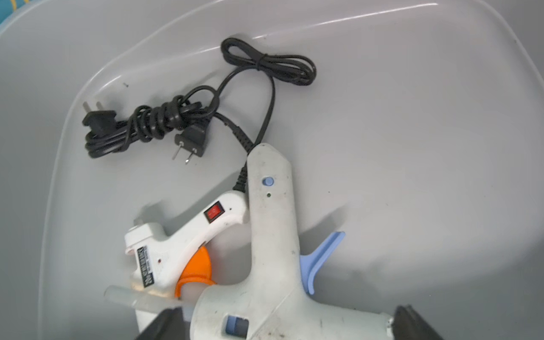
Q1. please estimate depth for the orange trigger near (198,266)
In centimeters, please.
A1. 23.4 cm.

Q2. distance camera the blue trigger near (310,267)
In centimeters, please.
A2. About 20.6 cm.

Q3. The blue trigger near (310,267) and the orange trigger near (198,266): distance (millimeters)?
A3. Looks like 91 mm.

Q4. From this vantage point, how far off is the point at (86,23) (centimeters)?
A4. Somewhere near 25.6 cm.

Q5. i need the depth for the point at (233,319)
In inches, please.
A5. Close to 7.6 in.

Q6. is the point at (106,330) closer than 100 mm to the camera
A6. no

